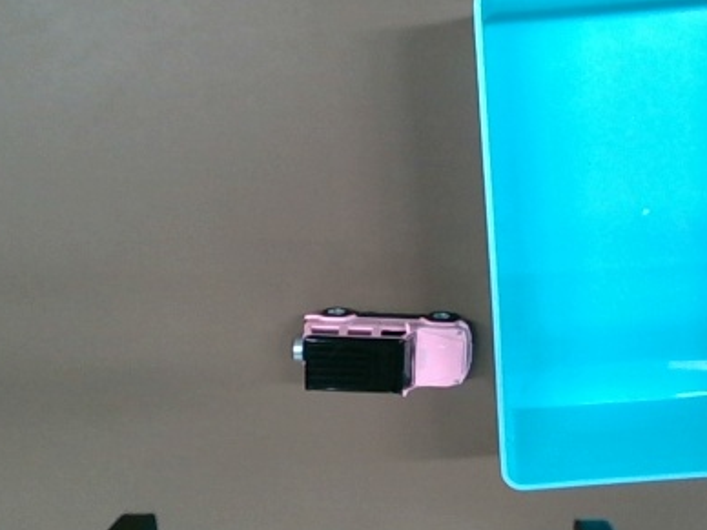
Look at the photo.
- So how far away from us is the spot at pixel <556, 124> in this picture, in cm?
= 49
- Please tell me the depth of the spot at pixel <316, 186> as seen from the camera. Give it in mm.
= 525
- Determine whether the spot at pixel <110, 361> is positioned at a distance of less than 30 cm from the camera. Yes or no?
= No
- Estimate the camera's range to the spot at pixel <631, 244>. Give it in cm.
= 51
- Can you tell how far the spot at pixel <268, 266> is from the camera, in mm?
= 545
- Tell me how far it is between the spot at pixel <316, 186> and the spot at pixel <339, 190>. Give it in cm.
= 2
